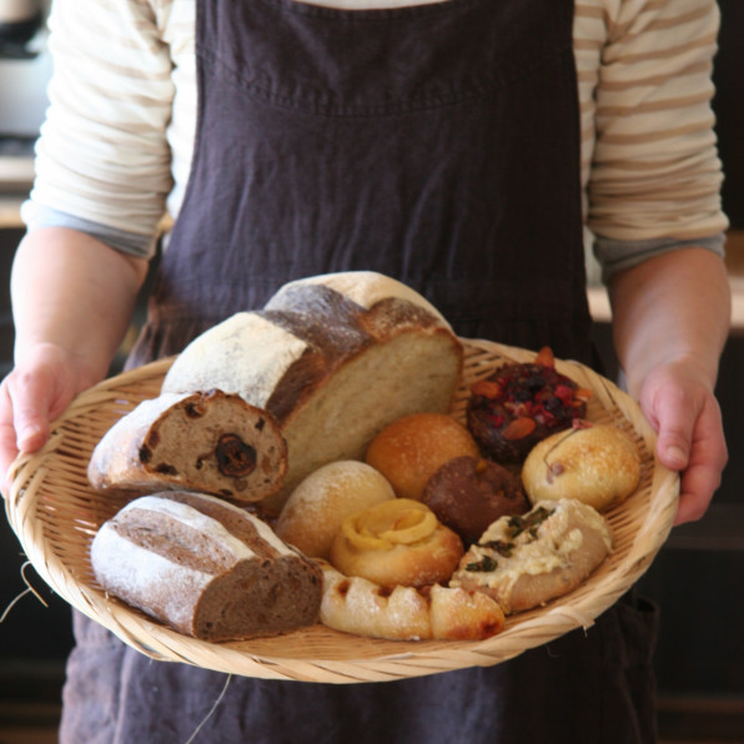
| object length the woven wicker basket at (316, 651) (millimeters) | 398 |
| distance from the woven wicker basket at (316, 651) to the large round loaf at (330, 363) (millimeters) | 222 |
